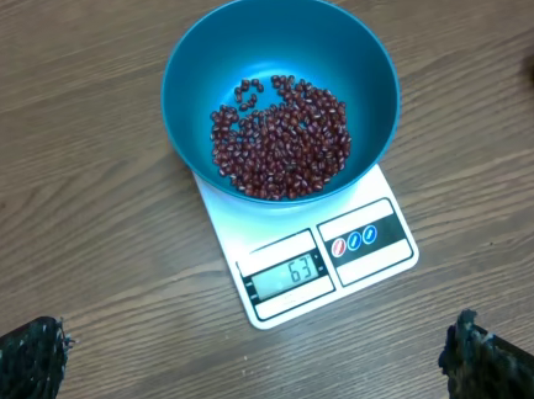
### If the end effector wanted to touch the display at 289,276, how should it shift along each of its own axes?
right: 2.3cm / down: 12.9cm / forward: 19.6cm

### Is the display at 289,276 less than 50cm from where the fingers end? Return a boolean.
true

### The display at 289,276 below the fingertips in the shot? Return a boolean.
false

